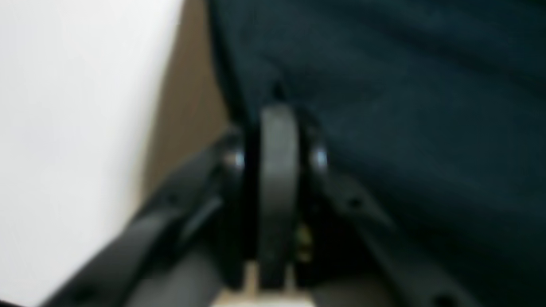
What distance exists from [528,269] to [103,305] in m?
0.17

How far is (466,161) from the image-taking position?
170 millimetres

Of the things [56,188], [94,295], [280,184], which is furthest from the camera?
[56,188]

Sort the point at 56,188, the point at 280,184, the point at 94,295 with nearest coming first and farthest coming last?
the point at 94,295 < the point at 280,184 < the point at 56,188

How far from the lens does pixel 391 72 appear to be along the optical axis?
167 mm

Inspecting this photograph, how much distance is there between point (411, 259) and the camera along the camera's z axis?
0.07 m

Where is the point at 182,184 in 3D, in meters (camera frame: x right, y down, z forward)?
(-0.019, 0.007, 0.091)

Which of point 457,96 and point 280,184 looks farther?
point 457,96

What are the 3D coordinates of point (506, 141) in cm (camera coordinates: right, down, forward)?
(9.3, -0.5, 17.5)

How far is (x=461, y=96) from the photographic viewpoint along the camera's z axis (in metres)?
0.17

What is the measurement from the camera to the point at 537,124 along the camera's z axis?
178 millimetres

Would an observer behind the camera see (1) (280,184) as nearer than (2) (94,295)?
No

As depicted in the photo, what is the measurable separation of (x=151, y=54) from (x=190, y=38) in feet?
0.05

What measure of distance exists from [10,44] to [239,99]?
85mm

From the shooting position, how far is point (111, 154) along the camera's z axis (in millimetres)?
158

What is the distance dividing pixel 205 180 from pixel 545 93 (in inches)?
6.12

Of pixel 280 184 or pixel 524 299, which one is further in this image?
pixel 524 299

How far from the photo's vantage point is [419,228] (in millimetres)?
163

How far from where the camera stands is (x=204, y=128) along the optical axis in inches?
6.41

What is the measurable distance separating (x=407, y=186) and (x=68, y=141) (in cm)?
12.6

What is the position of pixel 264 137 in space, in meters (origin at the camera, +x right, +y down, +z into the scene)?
(-0.002, -0.004, 0.101)

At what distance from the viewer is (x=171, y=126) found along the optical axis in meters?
0.16

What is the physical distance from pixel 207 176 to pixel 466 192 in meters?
0.12
